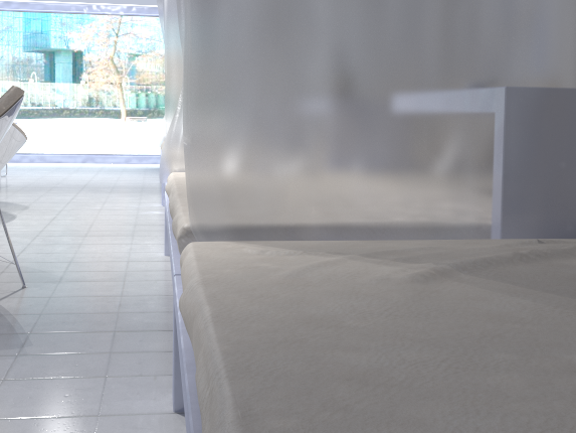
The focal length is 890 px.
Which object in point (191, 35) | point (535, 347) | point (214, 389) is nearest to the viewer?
point (214, 389)

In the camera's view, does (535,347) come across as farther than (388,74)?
No

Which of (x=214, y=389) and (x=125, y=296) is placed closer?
(x=214, y=389)

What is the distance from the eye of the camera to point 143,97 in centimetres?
1297

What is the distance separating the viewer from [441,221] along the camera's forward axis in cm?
213

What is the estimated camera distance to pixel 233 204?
6.58 ft

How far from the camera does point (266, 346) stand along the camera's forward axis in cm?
105

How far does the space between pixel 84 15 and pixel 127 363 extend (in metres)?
11.1

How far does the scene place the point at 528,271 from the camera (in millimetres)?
1545

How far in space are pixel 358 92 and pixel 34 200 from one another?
501 centimetres

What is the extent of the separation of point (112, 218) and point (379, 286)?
444cm

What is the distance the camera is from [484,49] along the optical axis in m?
2.12

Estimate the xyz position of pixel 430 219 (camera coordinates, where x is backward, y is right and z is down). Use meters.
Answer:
(-2.14, 0.34, 0.01)

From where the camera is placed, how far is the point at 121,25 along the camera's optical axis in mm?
12808

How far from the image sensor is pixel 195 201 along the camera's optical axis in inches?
79.1

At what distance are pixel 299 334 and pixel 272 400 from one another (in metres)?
0.25

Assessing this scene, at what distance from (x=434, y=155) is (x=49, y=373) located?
1121 millimetres

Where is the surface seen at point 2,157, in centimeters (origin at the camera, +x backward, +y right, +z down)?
(-572, -182, -38)

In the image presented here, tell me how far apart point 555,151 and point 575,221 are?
18 centimetres

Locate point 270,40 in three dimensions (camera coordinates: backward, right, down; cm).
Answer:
(-204, -4, -40)

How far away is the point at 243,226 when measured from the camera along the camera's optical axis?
6.61 ft

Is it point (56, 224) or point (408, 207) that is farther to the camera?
point (56, 224)

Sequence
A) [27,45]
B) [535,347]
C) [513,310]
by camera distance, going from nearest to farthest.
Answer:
[535,347], [513,310], [27,45]
